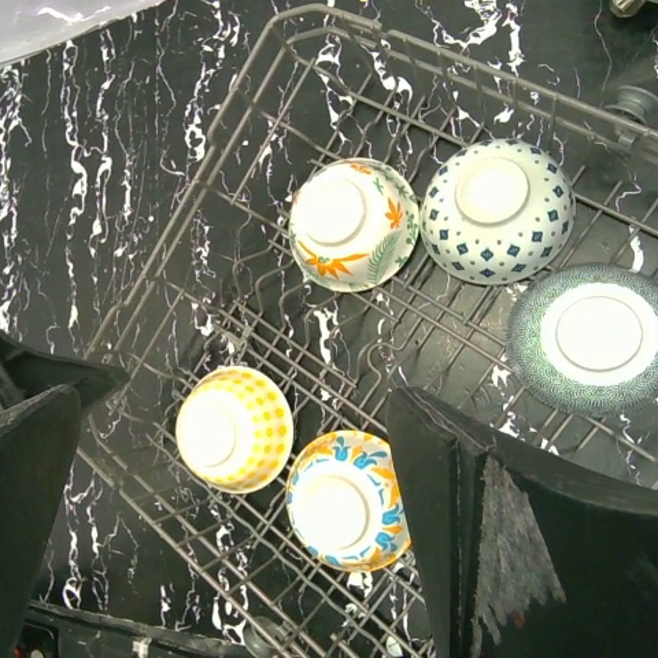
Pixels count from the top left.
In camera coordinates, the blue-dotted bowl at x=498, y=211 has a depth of 38.5 cm.
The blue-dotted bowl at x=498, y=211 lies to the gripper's right.
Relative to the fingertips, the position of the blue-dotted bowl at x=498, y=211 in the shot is higher.
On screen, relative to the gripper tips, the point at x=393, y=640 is lower.
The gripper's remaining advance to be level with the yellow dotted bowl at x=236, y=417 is 16.3 cm.
